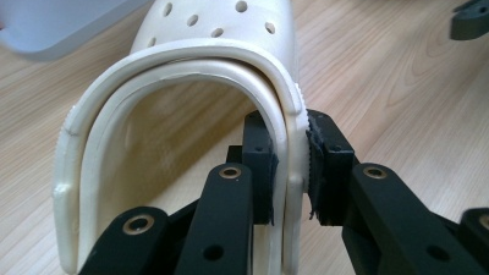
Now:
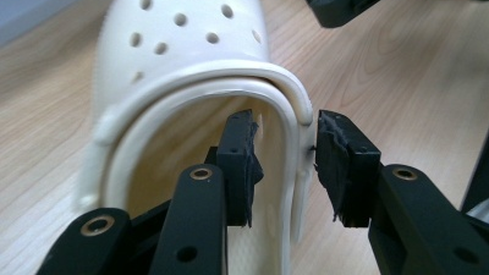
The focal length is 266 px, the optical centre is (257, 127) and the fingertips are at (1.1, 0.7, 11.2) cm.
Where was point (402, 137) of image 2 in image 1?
[449, 140]
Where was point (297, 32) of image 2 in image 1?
[346, 32]
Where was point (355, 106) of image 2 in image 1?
[401, 107]
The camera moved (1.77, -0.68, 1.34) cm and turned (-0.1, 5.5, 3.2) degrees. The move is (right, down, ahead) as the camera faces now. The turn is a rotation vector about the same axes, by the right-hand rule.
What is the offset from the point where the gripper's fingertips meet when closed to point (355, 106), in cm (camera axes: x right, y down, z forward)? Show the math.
Same point in image 1: (401, 107)
Lens distortion: small, but the parallax is too slight for a reliable depth
Depth ≈ 22.0 cm
Right of the camera = (x - centre x) · depth / focal length = (355 - 257) · 22.0 / 266 = 8.1 cm
Down from the camera = (y - centre y) · depth / focal length = (106 - 127) · 22.0 / 266 = -1.7 cm
Offset = (right, down, depth) - fingertips = (8.1, -1.7, 22.0) - (1.1, 0.7, 11.2) = (7.0, -2.4, 10.8) cm
Would the fingertips close on that exact spot? no
